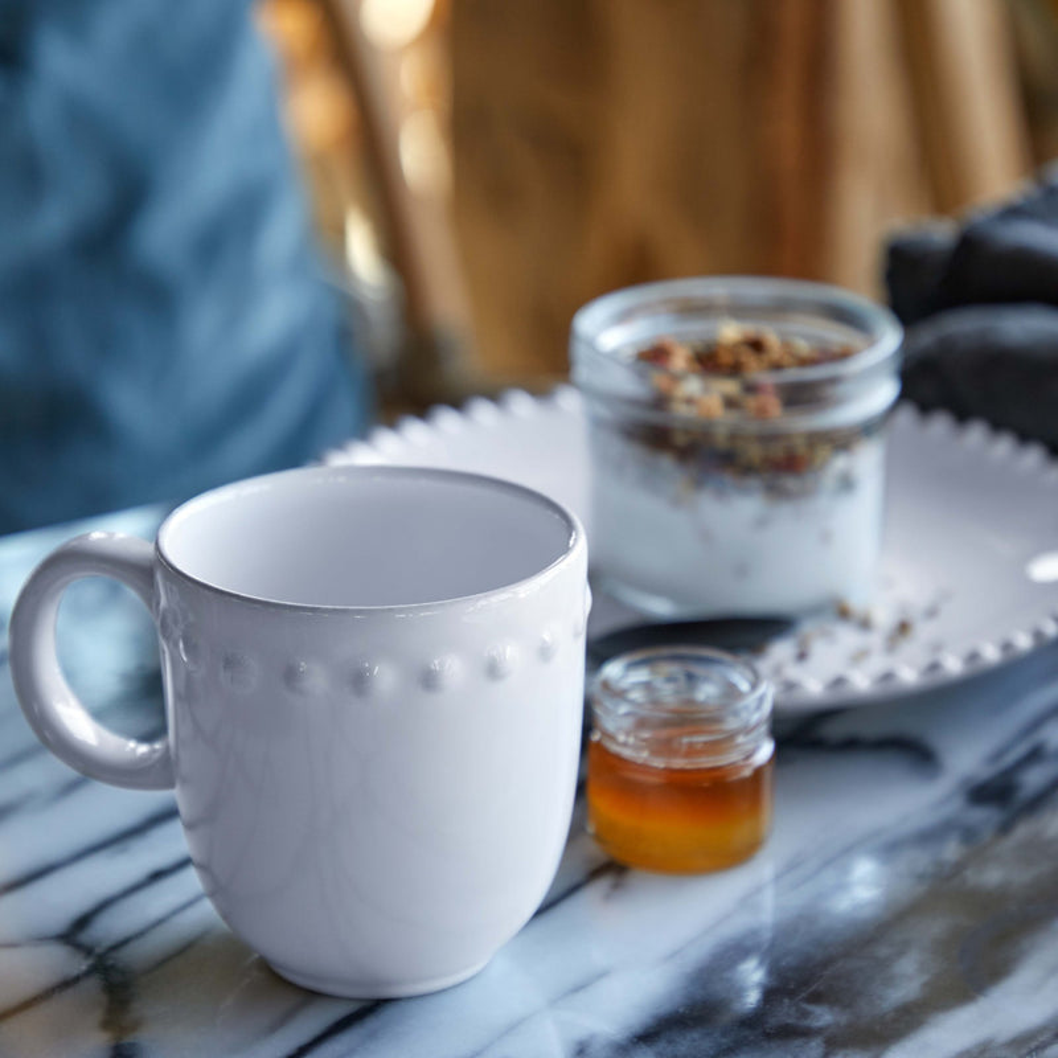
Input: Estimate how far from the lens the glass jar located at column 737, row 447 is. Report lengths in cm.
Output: Estimated at 68.2 cm.
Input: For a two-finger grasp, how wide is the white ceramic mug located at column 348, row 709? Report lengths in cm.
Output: Roughly 10.0 cm.
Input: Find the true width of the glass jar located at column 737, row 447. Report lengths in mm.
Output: Around 96 mm across.
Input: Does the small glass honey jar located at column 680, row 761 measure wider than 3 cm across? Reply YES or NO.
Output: YES.
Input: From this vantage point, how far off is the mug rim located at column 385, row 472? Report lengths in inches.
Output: Depth: 20.7 in.
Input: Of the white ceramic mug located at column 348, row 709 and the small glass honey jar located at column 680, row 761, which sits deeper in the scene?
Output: The small glass honey jar is further.
